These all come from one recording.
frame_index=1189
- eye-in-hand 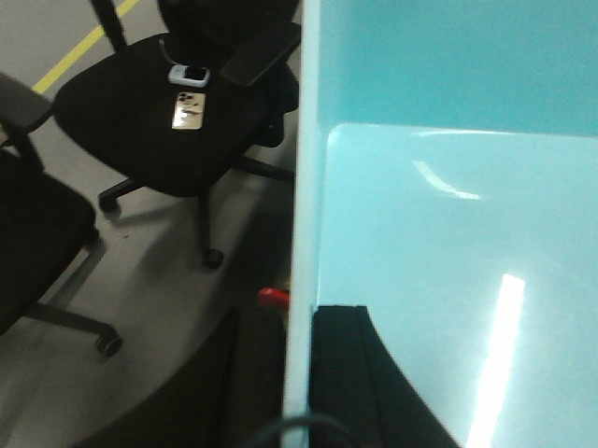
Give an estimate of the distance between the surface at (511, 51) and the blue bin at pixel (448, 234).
About 0.085 m
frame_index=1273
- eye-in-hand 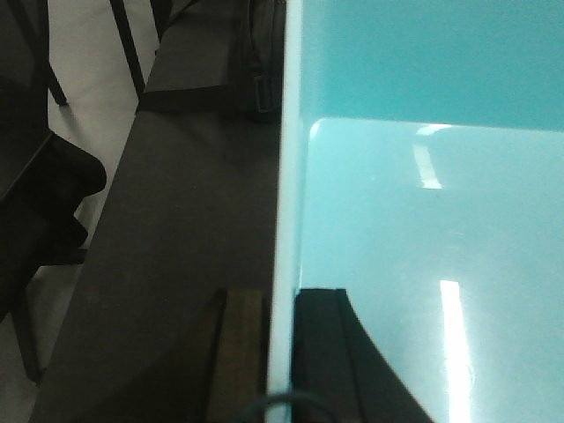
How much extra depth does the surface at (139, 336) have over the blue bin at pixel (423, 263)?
About 0.287 m
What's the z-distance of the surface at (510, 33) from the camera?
About 0.174 m
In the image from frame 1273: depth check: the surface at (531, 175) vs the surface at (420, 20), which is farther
The surface at (531, 175)
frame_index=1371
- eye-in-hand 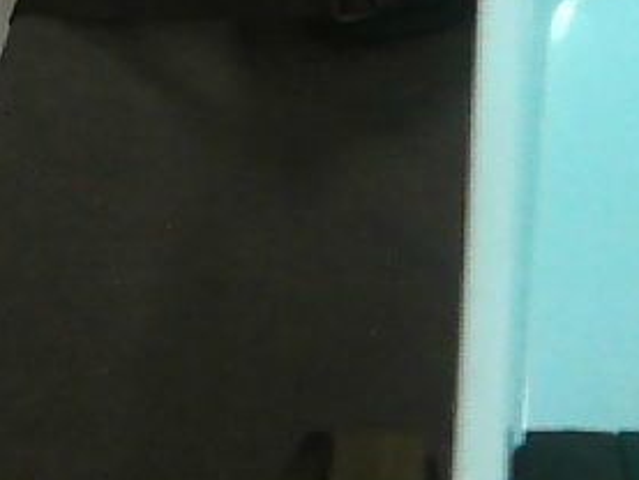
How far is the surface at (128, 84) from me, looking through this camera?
About 0.619 m
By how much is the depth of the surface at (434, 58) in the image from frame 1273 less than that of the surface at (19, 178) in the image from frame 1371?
0.337 m
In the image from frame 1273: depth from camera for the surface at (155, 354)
About 0.456 m
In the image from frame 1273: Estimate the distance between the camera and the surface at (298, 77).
About 0.114 m
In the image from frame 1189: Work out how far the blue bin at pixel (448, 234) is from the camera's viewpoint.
About 0.211 m
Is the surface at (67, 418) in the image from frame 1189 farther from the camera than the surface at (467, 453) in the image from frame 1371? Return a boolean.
True
